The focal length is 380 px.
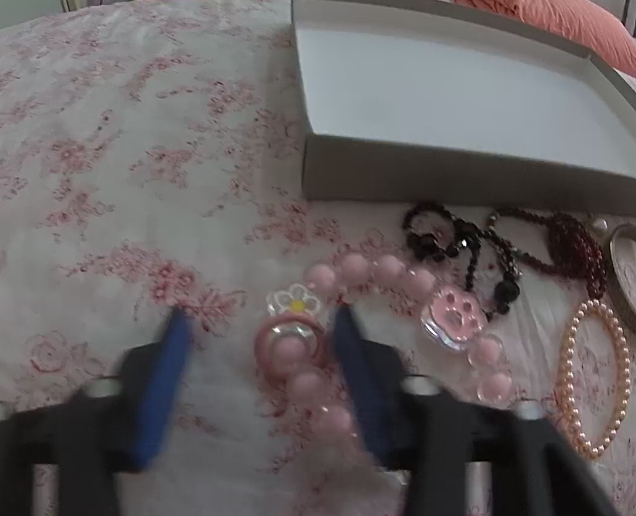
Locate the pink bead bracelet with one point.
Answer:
(307, 383)

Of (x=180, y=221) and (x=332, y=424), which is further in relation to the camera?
(x=180, y=221)

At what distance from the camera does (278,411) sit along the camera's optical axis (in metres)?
0.11

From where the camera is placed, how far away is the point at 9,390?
0.10m

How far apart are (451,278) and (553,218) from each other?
0.08m

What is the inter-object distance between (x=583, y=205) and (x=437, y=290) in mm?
116

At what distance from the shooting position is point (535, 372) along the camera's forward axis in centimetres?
12.8

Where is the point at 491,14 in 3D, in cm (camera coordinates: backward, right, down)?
(-26.7, 16.9, -21.3)

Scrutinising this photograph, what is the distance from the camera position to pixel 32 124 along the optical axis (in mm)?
175

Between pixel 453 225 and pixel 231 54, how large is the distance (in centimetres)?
18.7

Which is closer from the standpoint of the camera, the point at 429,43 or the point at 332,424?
the point at 332,424

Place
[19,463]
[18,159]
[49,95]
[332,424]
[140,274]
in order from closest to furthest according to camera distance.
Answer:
[19,463]
[332,424]
[140,274]
[18,159]
[49,95]

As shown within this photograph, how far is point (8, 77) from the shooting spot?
20.7 cm

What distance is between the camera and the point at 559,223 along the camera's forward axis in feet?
0.55

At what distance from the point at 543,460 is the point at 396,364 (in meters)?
0.05

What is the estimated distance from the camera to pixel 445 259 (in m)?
0.15

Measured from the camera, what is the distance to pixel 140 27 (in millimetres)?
254

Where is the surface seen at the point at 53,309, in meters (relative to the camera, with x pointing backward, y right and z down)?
(-0.118, -0.099, 0.022)
